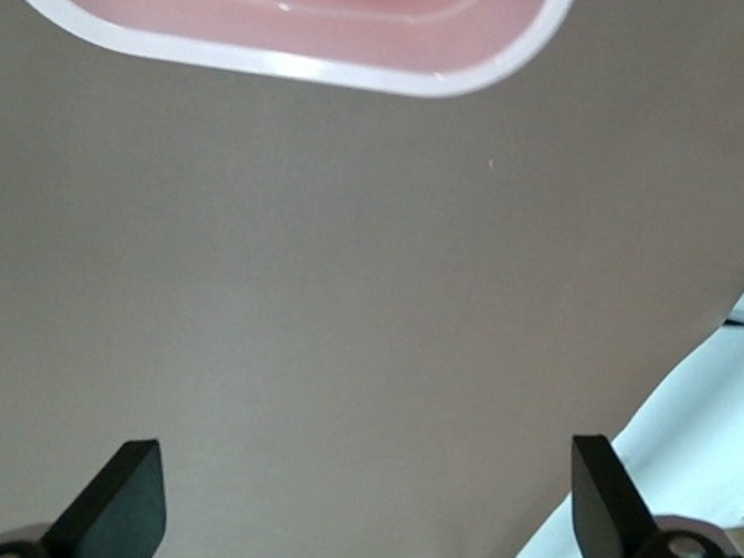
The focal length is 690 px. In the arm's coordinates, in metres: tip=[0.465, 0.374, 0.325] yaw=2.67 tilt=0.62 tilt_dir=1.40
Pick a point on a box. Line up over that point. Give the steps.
Box: pixel (285, 61)
Spot straight below the gripper: (298, 71)
Error right in the image ~ -0.005 m
Error up in the image ~ 0.005 m
Image right, in the arm's axes = (cos(yaw), sin(yaw)) = (cos(2.67), sin(2.67)) = (-0.891, 0.454)
Image up, in the arm's axes = (-sin(yaw), cos(yaw)) = (-0.454, -0.891)
Move = error right * image right + error up * image up = -0.005 * (-0.891, 0.454) + 0.005 * (-0.454, -0.891) = (0.002, -0.007) m
New position = tip + move = (0.465, 0.374) + (0.002, -0.007) = (0.467, 0.367) m
Length of the move = sqrt(0.002**2 + (-0.007)**2) = 0.007 m
Lined up before the move (within 0.02 m)? 0.007 < 0.02, so yes
